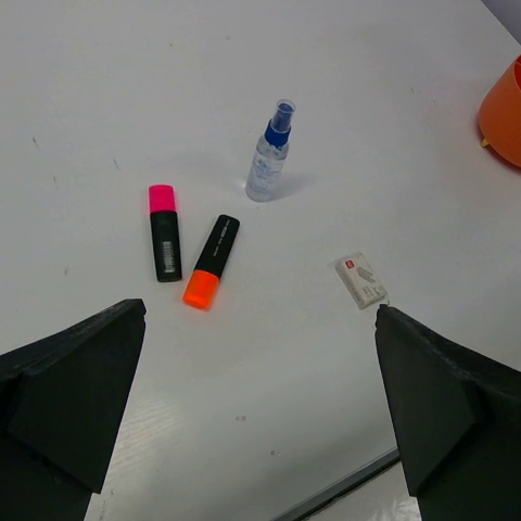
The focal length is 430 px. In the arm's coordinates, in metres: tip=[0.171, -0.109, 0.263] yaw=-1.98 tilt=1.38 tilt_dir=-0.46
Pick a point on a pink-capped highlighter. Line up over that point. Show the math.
Pink-capped highlighter: at (162, 200)
Where the gripper would land: (201, 417)
Error right in the picture ≈ -0.059 m
Error up in the picture ≈ 0.206 m
Picture right, in the arm's axes = (cos(yaw), sin(yaw)) = (cos(-1.98), sin(-1.98)) = (-0.398, -0.917)
Picture up, in the arm's axes = (-sin(yaw), cos(yaw)) = (0.917, -0.398)
Move = error right × picture right + error up × picture up = -0.059 × (-0.398, -0.917) + 0.206 × (0.917, -0.398) = (0.212, -0.028) m
Target = tip + move = (0.171, -0.109) + (0.212, -0.028) = (0.383, -0.137) m
Length of the move = √(0.212² + (-0.028)²) = 0.214 m
Lined up before moving (within 0.02 m)? 0.214 ≥ 0.02, so no
